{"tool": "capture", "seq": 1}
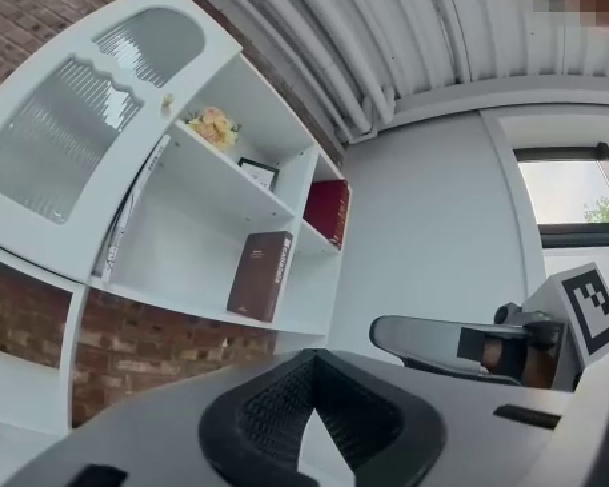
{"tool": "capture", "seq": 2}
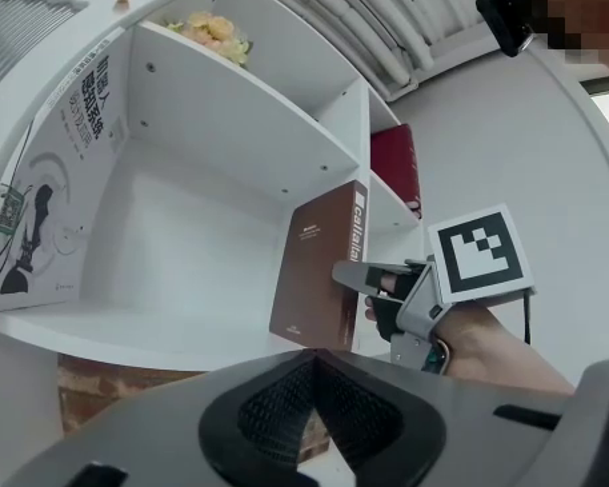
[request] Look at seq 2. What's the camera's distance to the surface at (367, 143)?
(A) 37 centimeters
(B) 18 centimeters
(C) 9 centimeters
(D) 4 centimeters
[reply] A
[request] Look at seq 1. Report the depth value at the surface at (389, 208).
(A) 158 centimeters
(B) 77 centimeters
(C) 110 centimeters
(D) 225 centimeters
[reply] C
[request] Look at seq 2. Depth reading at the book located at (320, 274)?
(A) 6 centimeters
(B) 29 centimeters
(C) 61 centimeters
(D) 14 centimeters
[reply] B
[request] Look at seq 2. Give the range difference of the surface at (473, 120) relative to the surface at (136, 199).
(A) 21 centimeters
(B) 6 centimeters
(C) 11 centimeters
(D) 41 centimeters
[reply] D
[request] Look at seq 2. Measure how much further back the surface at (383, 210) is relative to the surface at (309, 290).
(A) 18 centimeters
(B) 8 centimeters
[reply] A
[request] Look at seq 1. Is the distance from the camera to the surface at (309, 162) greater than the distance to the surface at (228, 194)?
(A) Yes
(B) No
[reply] A
